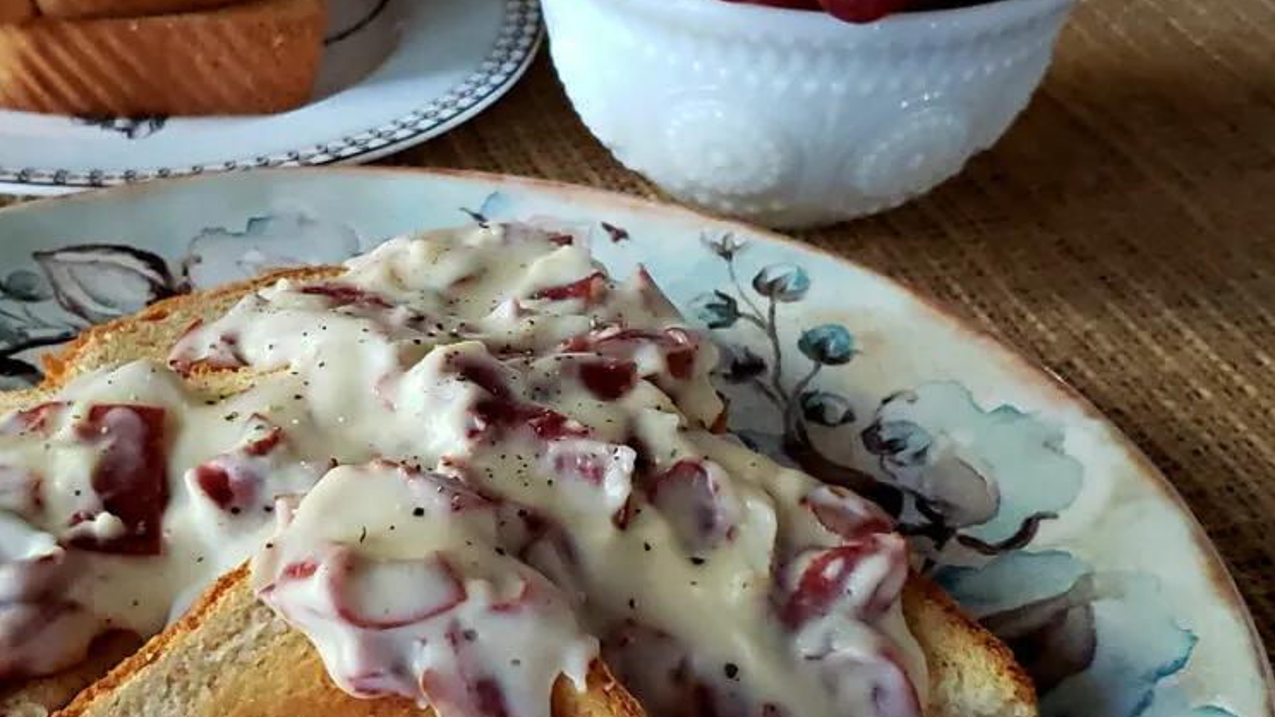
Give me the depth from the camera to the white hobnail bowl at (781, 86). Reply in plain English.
54.9 cm from the camera.

